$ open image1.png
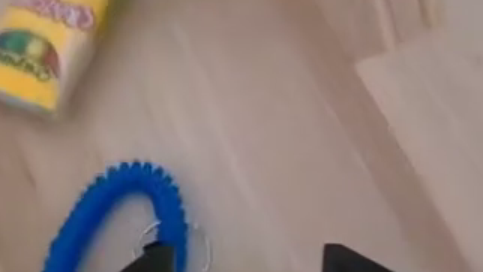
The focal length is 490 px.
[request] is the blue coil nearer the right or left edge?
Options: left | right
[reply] left
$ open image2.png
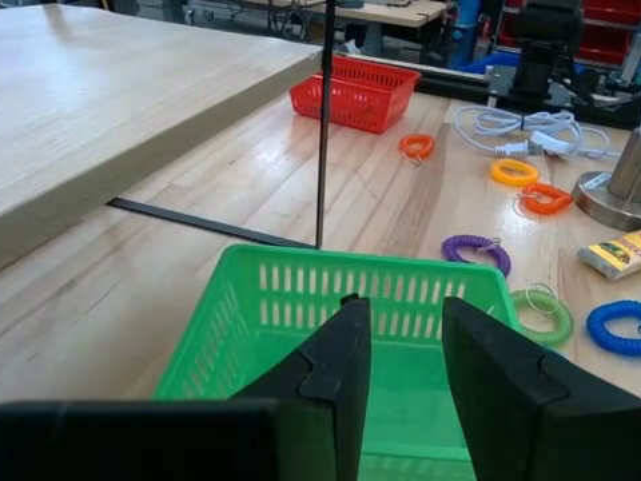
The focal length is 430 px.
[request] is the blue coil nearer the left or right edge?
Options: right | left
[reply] right
